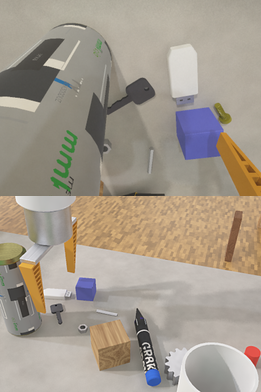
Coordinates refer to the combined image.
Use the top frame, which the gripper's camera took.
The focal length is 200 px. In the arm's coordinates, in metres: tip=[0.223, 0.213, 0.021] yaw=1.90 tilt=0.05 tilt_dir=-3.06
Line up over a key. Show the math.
Key: at (134, 95)
Where the gripper would land: (135, 102)
Gap right in the picture ≈ -0.001 m
Gap up in the picture ≈ 0.008 m
Picture right, in the arm's axes = (cos(yaw), sin(yaw)) = (cos(1.90), sin(1.90)) = (-0.323, 0.946)
Picture up, in the arm's axes = (-sin(yaw), cos(yaw)) = (-0.946, -0.323)
Move = gap right * picture right + gap up * picture up = -0.001 * (-0.323, 0.946) + 0.008 * (-0.946, -0.323) = (-0.007, -0.004) m
Target = tip + move = (0.223, 0.213) + (-0.007, -0.004) = (0.216, 0.209) m
Distance to move = sqrt((-0.007)^2 + (-0.004)^2) = 0.008 m
Lined up before the move (within 0.02 m)? 0.008 < 0.02, so yes
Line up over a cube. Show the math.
Cube: at (198, 133)
Where the gripper would land: (135, 102)
Gap right in the picture ≈ 0.045 m
Gap up in the picture ≈ -0.011 m
Picture right, in the arm's axes = (cos(yaw), sin(yaw)) = (cos(1.90), sin(1.90)) = (-0.323, 0.946)
Picture up, in the arm's axes = (-sin(yaw), cos(yaw)) = (-0.946, -0.323)
Move = gap right * picture right + gap up * picture up = 0.045 * (-0.323, 0.946) + (-0.011) * (-0.946, -0.323) = (-0.004, 0.046) m
Target = tip + move = (0.223, 0.213) + (-0.004, 0.046) = (0.219, 0.259) m
Distance to move = sqrt((-0.004)^2 + 0.046^2) = 0.046 m
Lined up before the move (within 0.02 m)? 0.046 >= 0.02, so no
